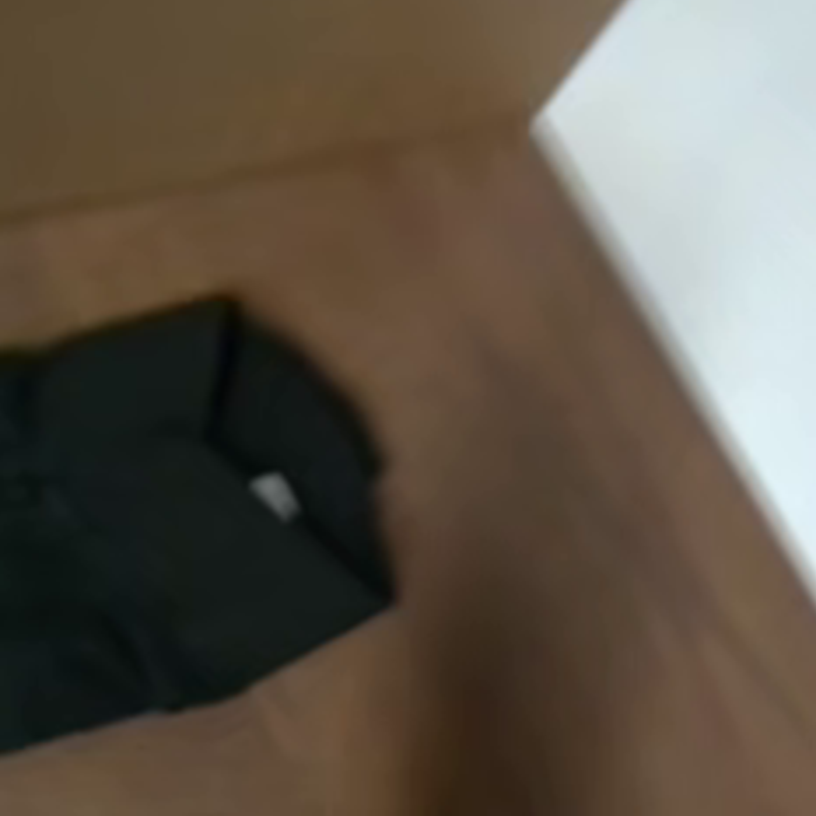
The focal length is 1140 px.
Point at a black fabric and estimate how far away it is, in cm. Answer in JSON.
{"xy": [113, 586], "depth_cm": 46.4}
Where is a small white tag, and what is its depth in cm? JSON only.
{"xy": [267, 485], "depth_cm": 50.7}
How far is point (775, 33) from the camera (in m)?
0.629
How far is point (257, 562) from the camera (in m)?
0.481
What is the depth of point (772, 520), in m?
0.744
